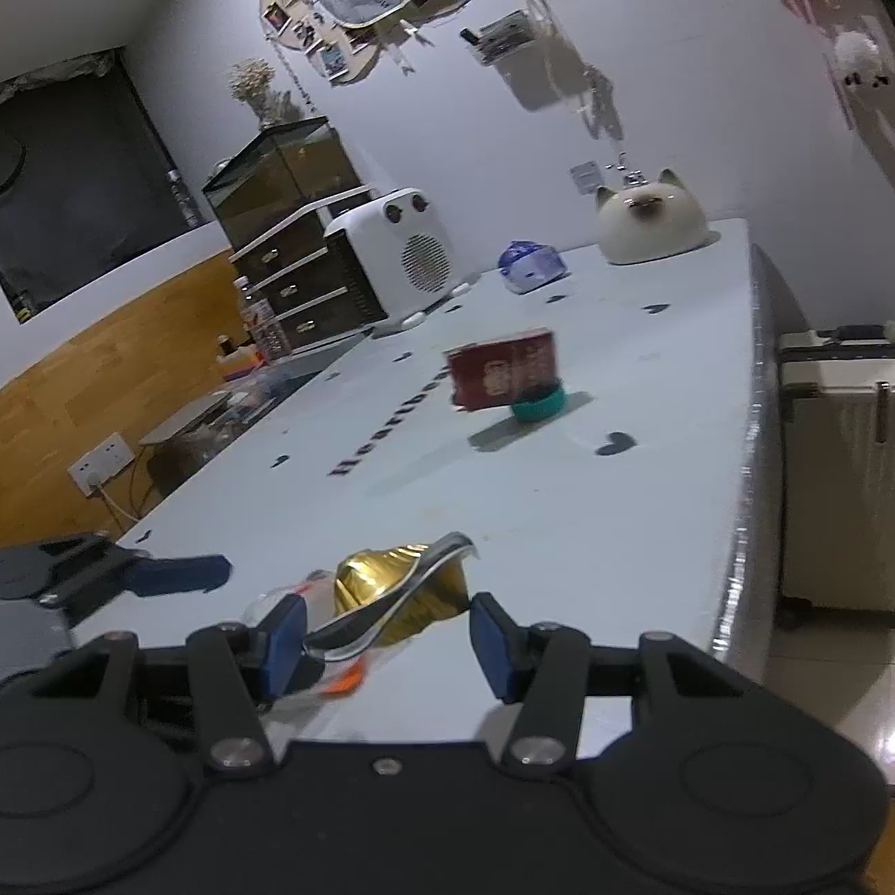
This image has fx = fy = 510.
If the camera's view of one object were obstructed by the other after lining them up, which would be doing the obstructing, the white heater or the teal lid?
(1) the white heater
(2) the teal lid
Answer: 2
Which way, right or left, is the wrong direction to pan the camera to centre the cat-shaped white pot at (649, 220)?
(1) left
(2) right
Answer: 1
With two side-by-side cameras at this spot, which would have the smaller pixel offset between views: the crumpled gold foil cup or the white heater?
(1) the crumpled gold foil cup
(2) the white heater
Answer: 2
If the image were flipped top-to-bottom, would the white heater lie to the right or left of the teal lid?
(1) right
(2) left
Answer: 2
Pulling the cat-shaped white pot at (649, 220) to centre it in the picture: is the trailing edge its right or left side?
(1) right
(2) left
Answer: 1
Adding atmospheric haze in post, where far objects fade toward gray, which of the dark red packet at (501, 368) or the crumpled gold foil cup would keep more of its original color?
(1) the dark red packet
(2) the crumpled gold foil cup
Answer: 2
